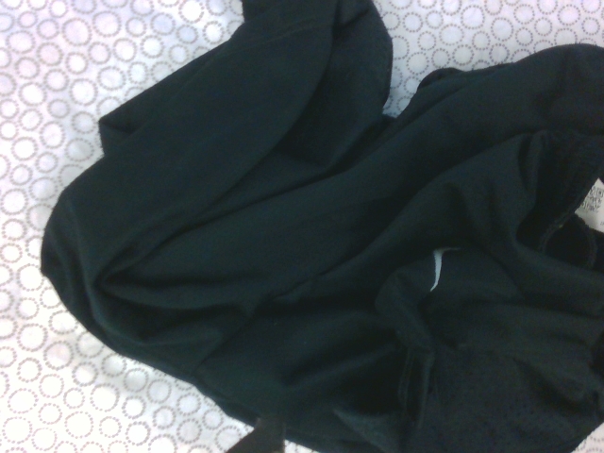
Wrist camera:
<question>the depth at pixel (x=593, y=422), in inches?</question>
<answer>11.4 inches</answer>
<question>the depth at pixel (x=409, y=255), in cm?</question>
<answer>31.7 centimeters</answer>
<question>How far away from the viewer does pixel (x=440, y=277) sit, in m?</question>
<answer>0.283 meters</answer>
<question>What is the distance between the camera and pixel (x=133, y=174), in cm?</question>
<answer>30.5 centimeters</answer>
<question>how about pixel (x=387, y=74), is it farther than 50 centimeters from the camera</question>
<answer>no</answer>
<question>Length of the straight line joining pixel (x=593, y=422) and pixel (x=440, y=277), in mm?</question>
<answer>107 millimeters</answer>
